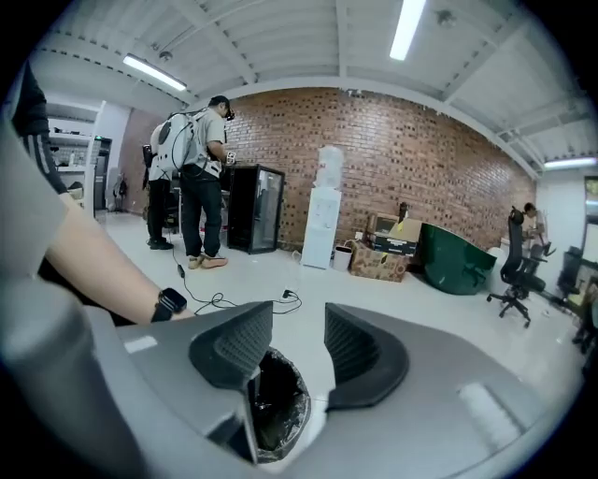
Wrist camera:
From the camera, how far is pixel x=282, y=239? approx. 2.04 m
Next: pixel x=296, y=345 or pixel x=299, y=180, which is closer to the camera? pixel x=296, y=345
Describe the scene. A gripper is held over a lined bin in a bright room with a white floor and a curved-looking brick wall. Along the wall are a black cabinet with a glass door, a white water dispenser, cardboard boxes and a large green container. People stand on the left, one wearing a backpack and a cap, and another person is on the right near an office chair.
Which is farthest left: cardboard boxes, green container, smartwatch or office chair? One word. Smartwatch
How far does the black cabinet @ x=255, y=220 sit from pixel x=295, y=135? approx. 1.32 m
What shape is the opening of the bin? The bin's opening is round.
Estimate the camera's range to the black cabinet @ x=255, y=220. approx. 1.68 m
